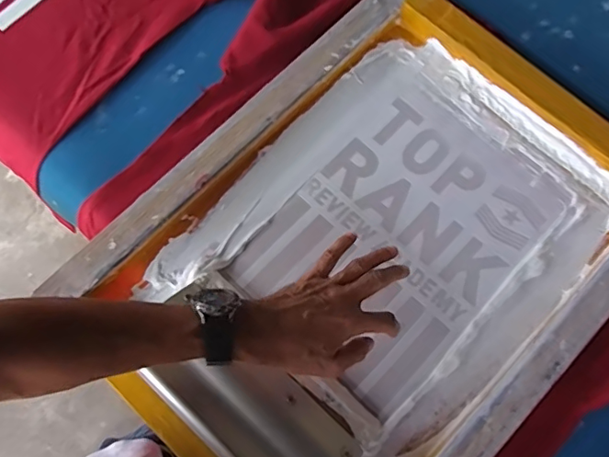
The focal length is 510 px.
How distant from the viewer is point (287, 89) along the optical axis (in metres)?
0.639

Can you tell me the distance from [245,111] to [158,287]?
0.759 feet

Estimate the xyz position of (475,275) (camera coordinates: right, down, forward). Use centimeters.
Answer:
(19.6, 5.6, 59.7)

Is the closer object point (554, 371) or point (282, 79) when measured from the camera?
point (554, 371)

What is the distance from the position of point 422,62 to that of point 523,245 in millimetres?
266

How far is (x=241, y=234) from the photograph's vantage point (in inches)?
23.66

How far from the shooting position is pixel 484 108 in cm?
67.4

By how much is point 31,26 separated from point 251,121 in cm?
34.5

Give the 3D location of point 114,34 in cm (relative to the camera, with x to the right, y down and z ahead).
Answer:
(-25.1, -25.1, 69.4)

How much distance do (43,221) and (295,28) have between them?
1.196m

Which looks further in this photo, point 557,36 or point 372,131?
point 557,36

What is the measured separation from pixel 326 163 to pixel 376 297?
17.7cm

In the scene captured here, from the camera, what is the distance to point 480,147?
2.157 ft

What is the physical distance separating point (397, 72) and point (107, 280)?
0.442 meters

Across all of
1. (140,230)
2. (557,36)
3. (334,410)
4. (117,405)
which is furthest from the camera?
(117,405)

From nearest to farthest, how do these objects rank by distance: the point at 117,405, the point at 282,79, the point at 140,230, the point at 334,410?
the point at 334,410
the point at 140,230
the point at 282,79
the point at 117,405

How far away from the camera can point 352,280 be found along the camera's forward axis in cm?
50.5

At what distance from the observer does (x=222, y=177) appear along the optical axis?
61.0 cm

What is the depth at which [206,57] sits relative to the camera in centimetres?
69.0

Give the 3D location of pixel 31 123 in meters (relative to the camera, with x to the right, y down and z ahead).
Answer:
(-0.342, -0.129, 0.646)

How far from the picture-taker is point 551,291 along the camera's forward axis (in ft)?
1.941

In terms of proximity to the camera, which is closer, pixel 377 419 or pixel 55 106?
pixel 377 419

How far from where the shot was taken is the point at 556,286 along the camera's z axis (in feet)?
1.948
